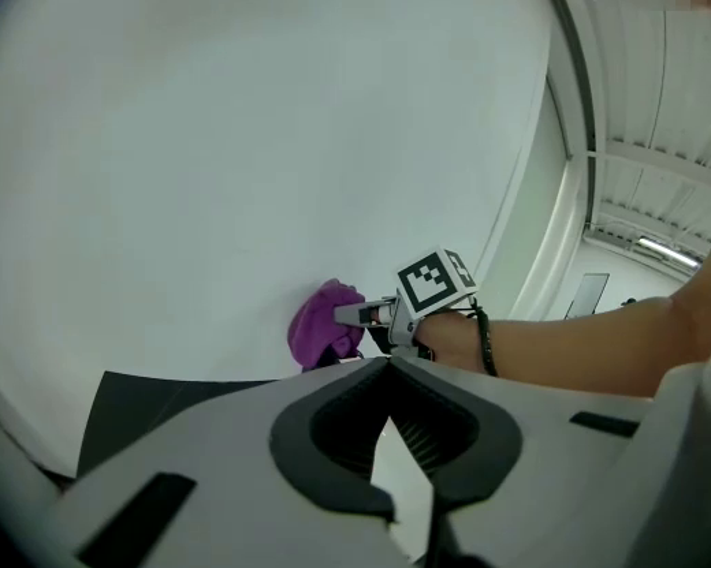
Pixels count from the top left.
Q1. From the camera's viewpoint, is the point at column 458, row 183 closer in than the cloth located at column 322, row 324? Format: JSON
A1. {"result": false}

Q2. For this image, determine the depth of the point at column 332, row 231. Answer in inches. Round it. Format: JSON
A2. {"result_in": 14}

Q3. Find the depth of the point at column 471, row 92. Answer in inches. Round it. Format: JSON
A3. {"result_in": 13}

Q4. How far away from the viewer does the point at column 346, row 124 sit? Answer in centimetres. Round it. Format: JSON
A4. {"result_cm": 28}

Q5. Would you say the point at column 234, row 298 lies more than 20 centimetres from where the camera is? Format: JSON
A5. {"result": true}

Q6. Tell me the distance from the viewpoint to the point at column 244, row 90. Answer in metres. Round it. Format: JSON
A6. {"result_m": 0.20}

